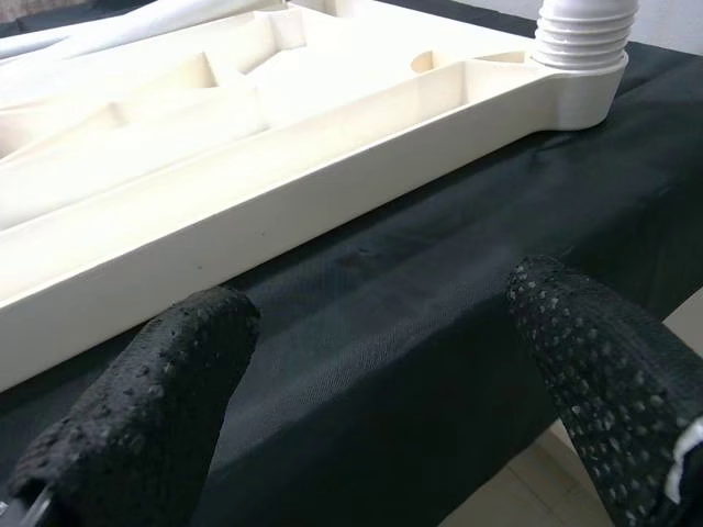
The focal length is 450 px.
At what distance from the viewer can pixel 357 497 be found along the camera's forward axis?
164 millimetres

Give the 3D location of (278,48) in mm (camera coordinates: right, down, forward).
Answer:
(-65, -182, 376)

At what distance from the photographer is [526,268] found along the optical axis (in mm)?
95

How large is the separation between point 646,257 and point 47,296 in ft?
0.84

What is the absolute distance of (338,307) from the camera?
176 millimetres

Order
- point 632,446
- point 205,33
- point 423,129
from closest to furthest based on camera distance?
point 632,446
point 423,129
point 205,33

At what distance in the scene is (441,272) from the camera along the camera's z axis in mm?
184

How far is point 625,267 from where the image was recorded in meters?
0.21

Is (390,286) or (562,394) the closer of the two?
(562,394)

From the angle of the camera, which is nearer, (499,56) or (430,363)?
(430,363)

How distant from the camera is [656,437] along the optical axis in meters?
0.06

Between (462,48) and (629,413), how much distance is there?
26.6 centimetres

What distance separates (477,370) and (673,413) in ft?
0.40

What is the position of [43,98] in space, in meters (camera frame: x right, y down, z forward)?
(-0.189, -0.100, 0.268)

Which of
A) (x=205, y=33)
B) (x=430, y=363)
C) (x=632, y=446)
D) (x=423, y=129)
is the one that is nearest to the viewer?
(x=632, y=446)

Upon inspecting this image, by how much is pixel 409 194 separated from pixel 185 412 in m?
0.18

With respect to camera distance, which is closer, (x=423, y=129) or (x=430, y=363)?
(x=430, y=363)

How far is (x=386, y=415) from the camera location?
0.16 meters

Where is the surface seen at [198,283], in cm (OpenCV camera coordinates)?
(-6.4, 0.9, 18.4)

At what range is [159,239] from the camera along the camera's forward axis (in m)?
0.16

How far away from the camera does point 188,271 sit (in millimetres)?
177

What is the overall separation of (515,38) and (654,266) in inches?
5.68

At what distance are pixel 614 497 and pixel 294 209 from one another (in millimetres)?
151
